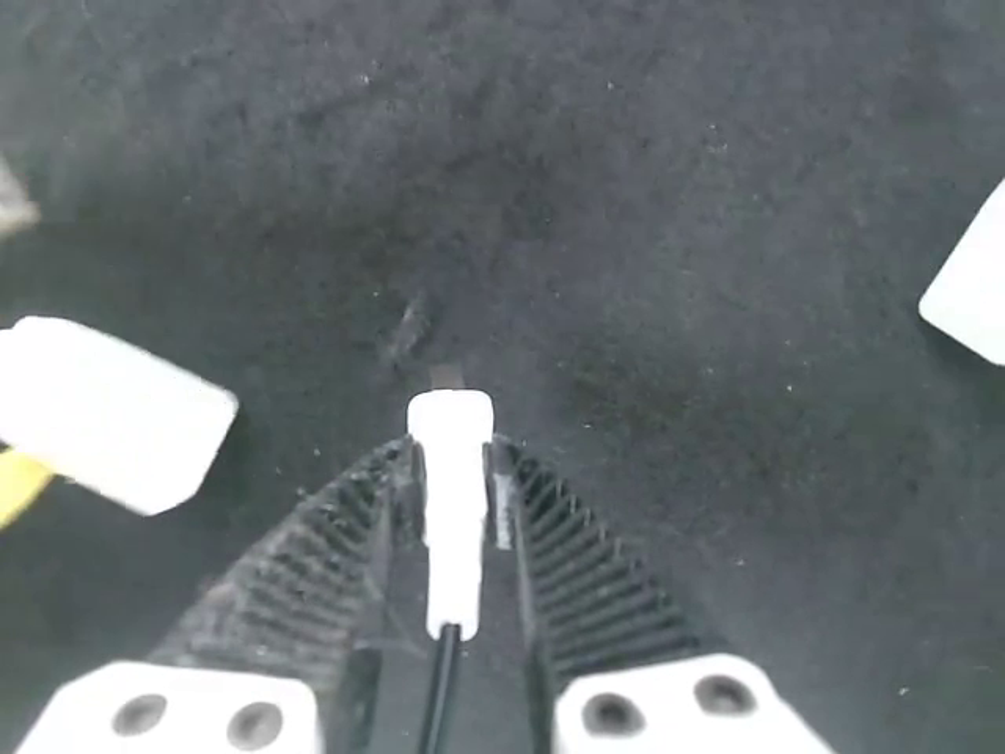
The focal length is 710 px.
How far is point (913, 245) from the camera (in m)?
0.180
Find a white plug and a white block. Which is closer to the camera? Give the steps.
White plug: pixel (451, 423), depth ~ 13.1 cm
White block: pixel (123, 423), depth ~ 15.8 cm
Comparison: 13.1 < 15.8
Closer: white plug
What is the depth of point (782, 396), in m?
0.182
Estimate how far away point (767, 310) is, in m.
0.180
